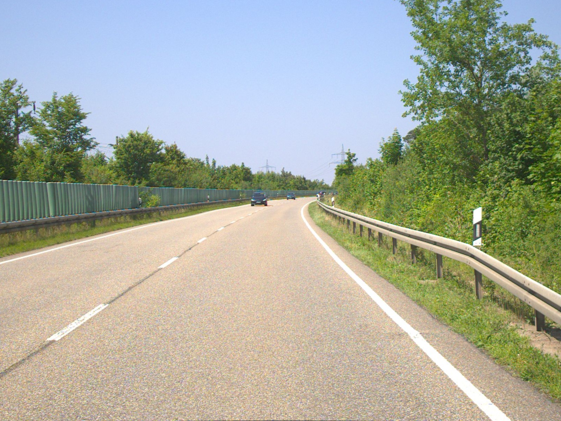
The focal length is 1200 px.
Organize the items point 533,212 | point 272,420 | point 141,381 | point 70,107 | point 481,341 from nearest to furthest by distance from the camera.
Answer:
point 272,420 < point 141,381 < point 481,341 < point 533,212 < point 70,107

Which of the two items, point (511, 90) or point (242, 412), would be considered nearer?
point (242, 412)

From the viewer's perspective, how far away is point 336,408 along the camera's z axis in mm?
8597

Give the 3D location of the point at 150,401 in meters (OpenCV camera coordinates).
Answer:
(-0.96, 1.39, 8.82)

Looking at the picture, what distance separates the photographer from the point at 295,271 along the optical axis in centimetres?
2311

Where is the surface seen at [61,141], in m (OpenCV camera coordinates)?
(-10.79, -3.38, 59.16)

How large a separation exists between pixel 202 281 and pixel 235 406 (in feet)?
39.3

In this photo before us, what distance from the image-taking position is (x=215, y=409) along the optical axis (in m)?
8.48

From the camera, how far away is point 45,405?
8.65 meters

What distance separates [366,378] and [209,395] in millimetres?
1628

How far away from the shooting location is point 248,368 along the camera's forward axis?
34.6 feet

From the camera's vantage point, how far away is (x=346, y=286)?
1960 centimetres

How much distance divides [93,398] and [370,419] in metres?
2.13

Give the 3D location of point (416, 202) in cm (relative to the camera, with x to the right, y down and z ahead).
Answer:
(557, -33, 4929)

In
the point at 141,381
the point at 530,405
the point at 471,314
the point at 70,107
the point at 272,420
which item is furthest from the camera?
the point at 70,107

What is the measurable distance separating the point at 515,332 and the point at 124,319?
188 inches

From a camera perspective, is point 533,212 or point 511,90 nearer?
point 533,212

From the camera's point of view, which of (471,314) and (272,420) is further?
(471,314)

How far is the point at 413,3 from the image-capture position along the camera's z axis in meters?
35.5

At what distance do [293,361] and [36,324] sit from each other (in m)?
4.16

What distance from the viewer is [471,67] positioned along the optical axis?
36288 mm

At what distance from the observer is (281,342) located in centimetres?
1232

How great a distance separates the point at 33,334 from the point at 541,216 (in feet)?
54.1
